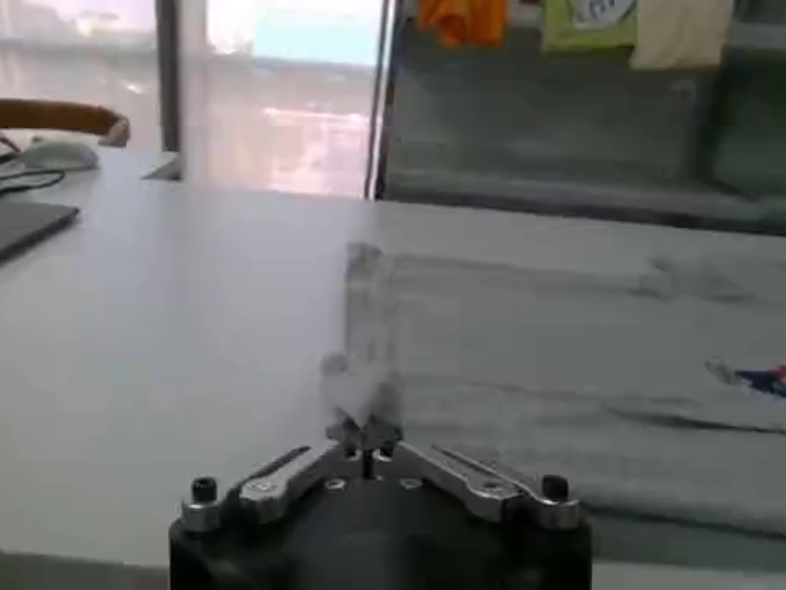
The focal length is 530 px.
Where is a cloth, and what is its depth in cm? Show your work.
Location: (684, 24)
Opposite edges: (639, 35), (725, 35)
Apparent span = 725 - 639 = 86 px
Physical span: about 17.9 cm
Depth = focal length * physical span / apparent span = 530 * 17.9 / 86 = 110.3 cm
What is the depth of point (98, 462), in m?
0.245
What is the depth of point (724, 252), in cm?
61.5
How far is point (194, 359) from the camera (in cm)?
32.8
